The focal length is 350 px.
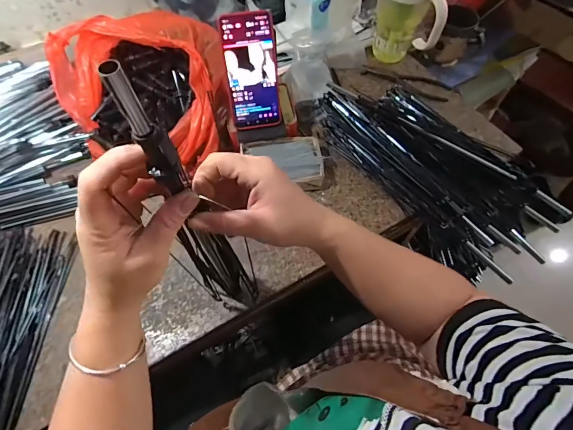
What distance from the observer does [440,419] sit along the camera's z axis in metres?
0.24

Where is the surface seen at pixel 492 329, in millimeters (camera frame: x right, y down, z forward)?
(170, 93, 298)

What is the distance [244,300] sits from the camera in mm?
486

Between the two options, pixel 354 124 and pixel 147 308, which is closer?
pixel 147 308

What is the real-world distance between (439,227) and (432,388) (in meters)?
0.31

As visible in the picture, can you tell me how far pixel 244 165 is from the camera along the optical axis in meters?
0.27

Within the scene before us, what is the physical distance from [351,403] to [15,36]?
844 millimetres

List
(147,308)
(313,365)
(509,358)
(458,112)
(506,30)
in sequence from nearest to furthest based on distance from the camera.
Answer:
(509,358) < (147,308) < (313,365) < (458,112) < (506,30)

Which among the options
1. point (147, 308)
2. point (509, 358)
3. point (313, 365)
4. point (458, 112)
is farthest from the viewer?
point (458, 112)

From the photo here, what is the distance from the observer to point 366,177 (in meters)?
0.59

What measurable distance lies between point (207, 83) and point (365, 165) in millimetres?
291

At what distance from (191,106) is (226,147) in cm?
9.3

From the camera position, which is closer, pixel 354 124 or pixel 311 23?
pixel 354 124

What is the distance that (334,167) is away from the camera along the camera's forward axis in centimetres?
59.7

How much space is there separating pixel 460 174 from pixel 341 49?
356mm

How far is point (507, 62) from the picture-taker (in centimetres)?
102.4

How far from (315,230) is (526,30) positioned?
922 mm

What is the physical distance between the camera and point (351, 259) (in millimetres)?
318

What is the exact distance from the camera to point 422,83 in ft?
2.35

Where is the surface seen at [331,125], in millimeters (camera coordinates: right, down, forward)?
(78, -159, 612)

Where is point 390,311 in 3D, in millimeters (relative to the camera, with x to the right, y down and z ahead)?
(104, 96, 360)

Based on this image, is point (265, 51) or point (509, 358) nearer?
point (509, 358)

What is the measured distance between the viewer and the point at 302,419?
12.02 inches
